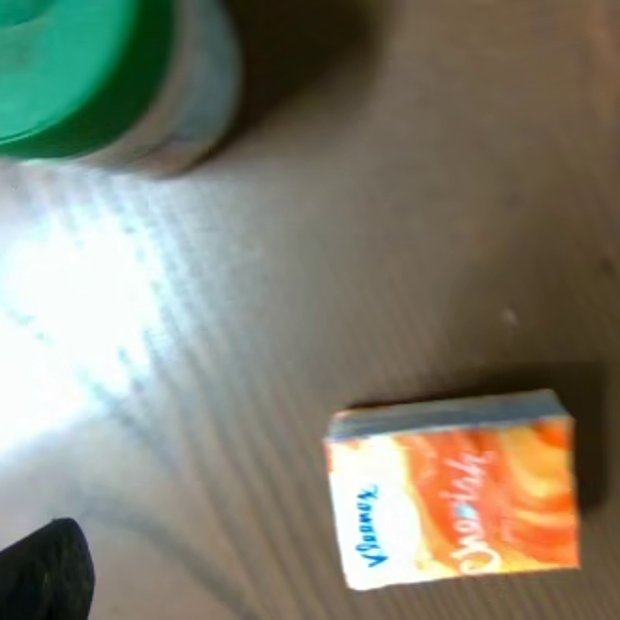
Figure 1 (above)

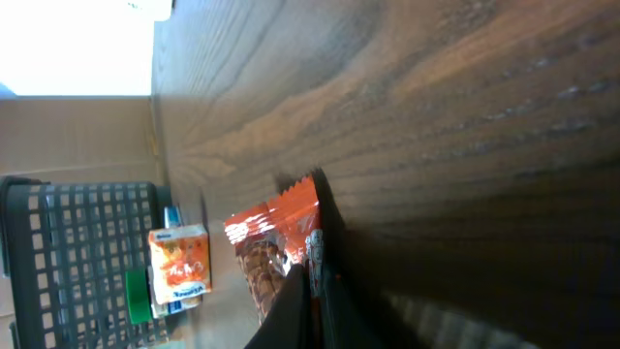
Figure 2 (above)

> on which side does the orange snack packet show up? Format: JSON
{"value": "left"}
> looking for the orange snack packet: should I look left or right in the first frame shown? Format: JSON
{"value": "right"}
